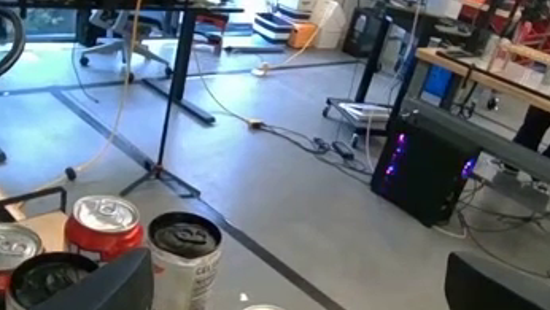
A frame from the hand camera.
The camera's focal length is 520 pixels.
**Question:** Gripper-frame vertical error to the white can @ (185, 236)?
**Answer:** down by 11.4 centimeters

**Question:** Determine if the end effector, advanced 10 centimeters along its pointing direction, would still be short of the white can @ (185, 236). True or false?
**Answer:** true

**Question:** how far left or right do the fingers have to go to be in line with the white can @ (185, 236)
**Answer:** left by 6.9 centimeters

